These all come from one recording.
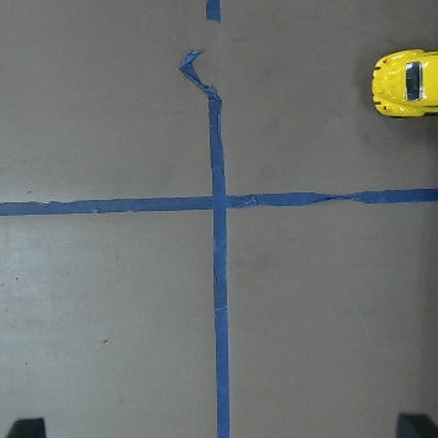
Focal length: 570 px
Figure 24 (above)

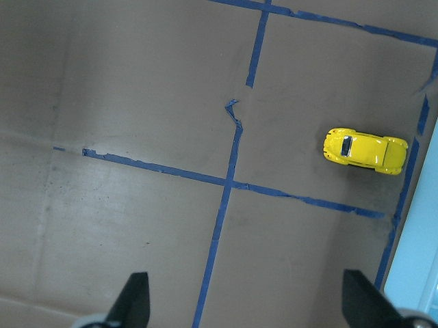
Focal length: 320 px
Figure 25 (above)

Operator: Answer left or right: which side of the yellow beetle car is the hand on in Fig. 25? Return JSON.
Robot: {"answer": "left"}
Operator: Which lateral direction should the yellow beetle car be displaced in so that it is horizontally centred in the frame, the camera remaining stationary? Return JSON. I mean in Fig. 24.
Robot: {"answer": "left"}
